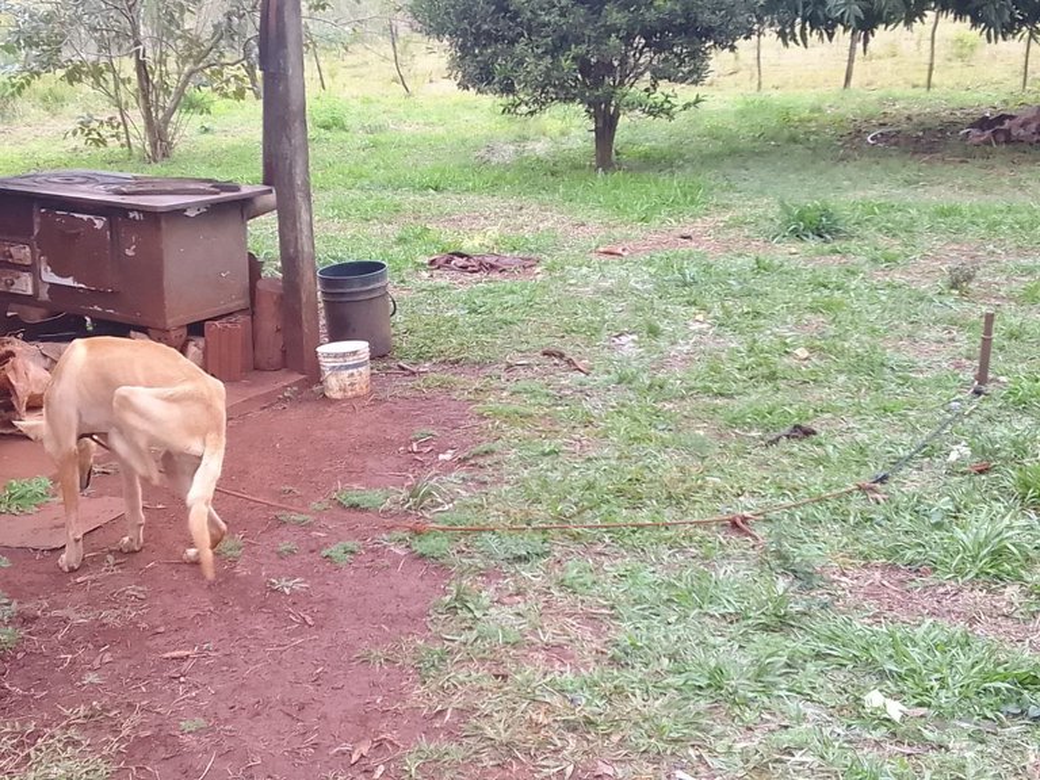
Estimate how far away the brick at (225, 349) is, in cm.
625.8
